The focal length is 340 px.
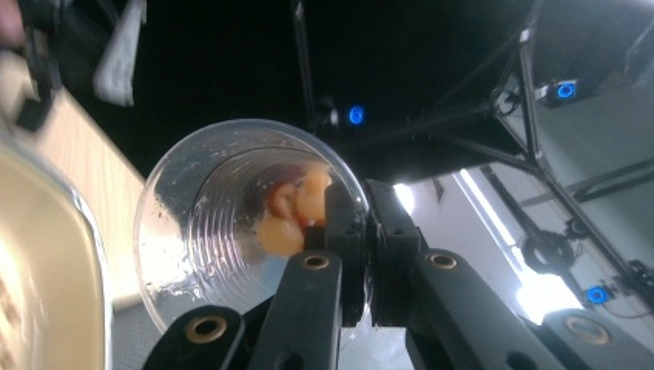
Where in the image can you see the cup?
(209, 238)

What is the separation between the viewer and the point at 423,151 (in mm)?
1444

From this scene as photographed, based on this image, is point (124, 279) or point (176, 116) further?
point (176, 116)

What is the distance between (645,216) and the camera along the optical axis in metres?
2.330

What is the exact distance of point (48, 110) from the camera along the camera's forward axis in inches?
12.12

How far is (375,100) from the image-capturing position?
1.422m

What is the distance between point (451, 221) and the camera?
2998mm

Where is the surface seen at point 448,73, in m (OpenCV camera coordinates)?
(0.500, -0.458, 1.373)

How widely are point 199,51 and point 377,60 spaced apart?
0.654 metres

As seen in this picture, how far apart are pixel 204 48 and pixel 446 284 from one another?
1.272m

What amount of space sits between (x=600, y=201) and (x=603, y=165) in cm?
27.1

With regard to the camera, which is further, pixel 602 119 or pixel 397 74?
pixel 602 119

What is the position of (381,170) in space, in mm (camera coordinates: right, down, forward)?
(238, -62, 1447)

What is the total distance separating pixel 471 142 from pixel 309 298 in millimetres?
1495

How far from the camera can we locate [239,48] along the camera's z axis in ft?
3.871

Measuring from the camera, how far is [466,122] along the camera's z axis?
143.2 centimetres

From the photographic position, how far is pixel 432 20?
1219 mm

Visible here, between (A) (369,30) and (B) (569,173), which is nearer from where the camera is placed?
(A) (369,30)
